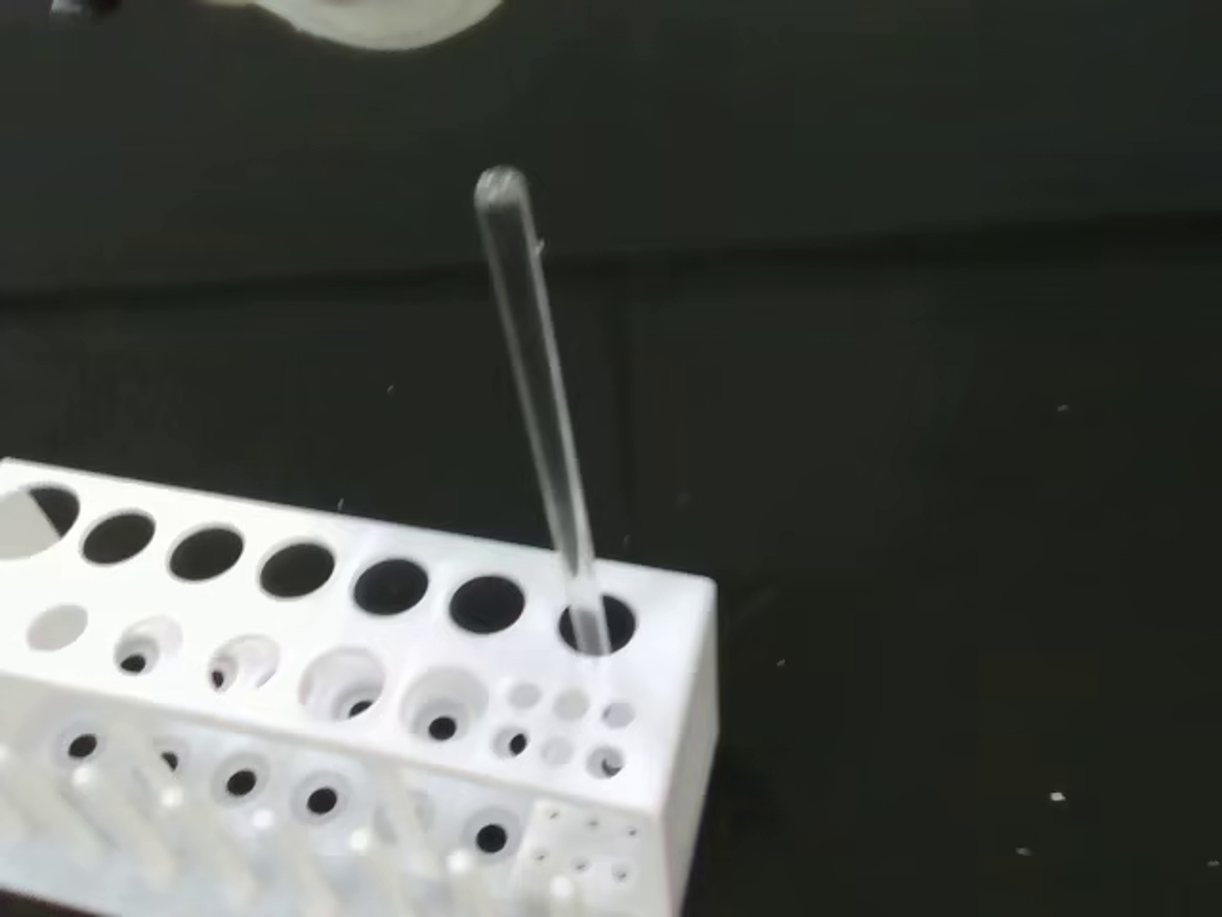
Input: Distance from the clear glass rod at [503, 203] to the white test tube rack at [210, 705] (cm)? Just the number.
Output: 18.1
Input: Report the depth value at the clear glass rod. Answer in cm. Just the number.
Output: 17.9
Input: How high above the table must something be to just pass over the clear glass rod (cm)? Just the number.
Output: 24.5
